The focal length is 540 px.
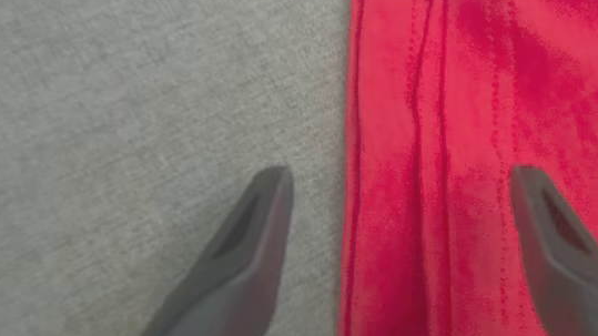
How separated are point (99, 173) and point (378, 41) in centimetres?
7.0

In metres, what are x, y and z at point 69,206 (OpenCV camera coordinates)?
(-0.045, 0.008, 0.119)

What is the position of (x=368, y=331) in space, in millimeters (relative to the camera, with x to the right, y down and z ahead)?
(15, 34, 113)

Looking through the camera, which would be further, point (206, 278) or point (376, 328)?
point (376, 328)

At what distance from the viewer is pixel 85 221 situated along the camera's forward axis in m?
0.12

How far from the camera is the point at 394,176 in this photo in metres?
0.12

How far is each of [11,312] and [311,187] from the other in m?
0.06

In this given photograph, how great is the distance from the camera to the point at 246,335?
83mm

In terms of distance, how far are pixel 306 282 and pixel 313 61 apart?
0.05m

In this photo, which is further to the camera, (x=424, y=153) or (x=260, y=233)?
(x=424, y=153)

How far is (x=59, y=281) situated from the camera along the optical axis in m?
0.12

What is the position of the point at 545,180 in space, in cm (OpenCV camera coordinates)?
(4.5, 0.2, 9.3)

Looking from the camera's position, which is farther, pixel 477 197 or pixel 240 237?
pixel 477 197

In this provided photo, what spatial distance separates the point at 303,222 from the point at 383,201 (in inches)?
0.73

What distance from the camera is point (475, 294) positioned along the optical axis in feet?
0.37

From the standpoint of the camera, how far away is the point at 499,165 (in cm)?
12.3

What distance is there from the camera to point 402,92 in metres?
0.13

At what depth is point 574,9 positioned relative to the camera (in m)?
0.14

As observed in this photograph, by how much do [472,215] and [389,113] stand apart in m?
0.03

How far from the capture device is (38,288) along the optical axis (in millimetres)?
114

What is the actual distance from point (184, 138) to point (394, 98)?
0.161 ft
